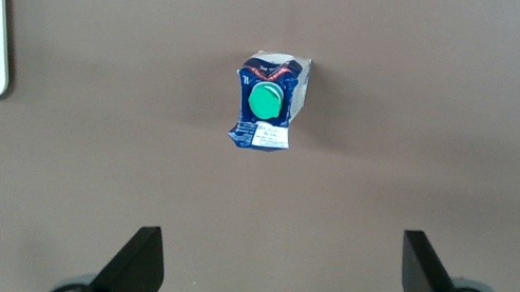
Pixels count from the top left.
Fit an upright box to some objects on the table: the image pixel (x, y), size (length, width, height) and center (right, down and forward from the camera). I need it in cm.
- blue milk carton: [274, 85]; [8.0, 6.4, 20.6]; [2.3, -6.8, 48.0] cm

